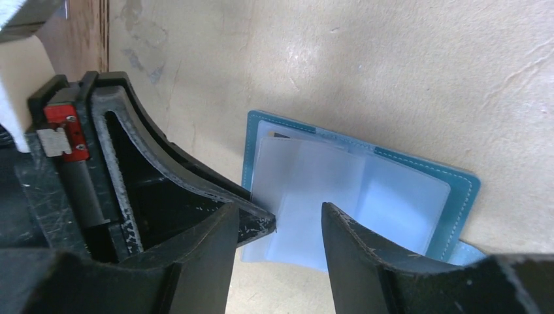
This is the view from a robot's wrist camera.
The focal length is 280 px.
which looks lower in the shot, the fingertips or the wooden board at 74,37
The fingertips

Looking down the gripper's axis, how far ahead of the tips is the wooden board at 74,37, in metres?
0.252 metres

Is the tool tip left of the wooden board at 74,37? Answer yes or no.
No

